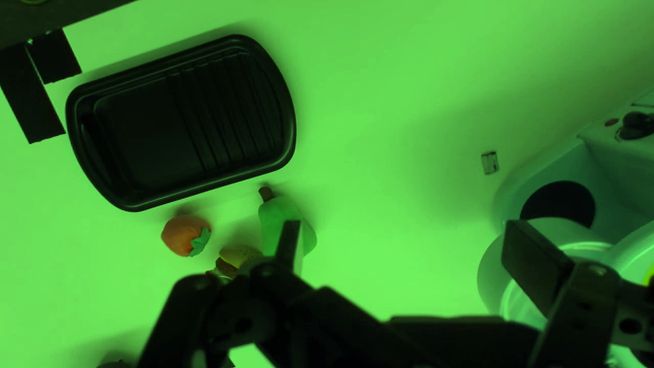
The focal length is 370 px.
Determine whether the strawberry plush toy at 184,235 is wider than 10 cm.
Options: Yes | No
No

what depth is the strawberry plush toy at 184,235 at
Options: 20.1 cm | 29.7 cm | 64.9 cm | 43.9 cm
43.9 cm

